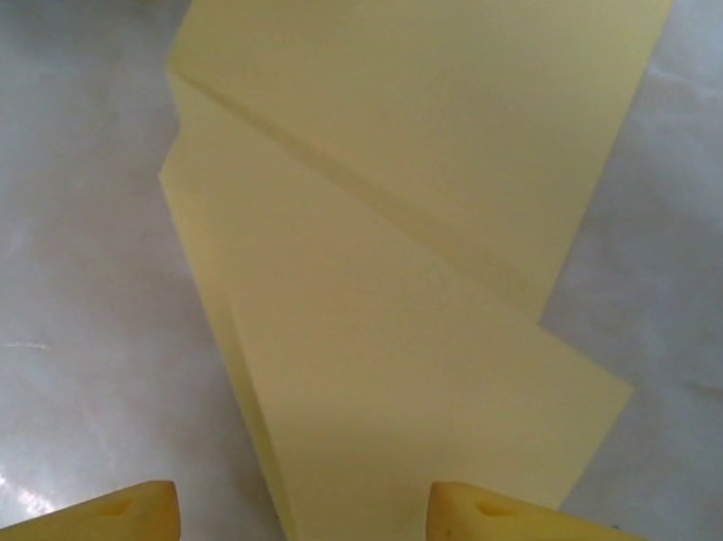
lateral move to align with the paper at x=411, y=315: Right: 26 mm.
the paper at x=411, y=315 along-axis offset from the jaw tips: 46 mm.
